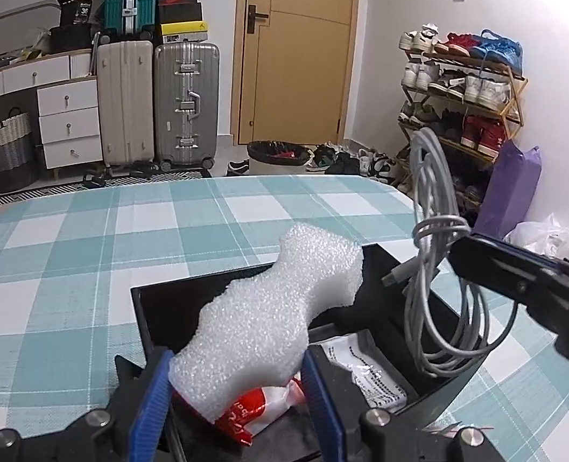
(1) What distance is the surface at [461, 100] from the camera at?
Solution: 51.2 inches
(2) Locate a checked tablecloth and estimate the distance from the camera (inches).
Solution: [53, 261], 11.2 inches
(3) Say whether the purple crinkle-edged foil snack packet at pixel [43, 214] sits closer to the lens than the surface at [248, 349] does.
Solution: not in frame
(4) Guess how far the surface at [101, 52] is from the lens.
Solution: 53.0 inches
(5) At which pixel can you see a red-and-white packet, and how far away, in inches?
Solution: [258, 412], 6.4 inches
(6) How far is the open black box at pixel [161, 326] to the surface at [466, 189]?
Solution: 61.5 inches
(7) How far is the white foam block at pixel [274, 309] from the surface at [344, 51]?
Solution: 105.8 inches
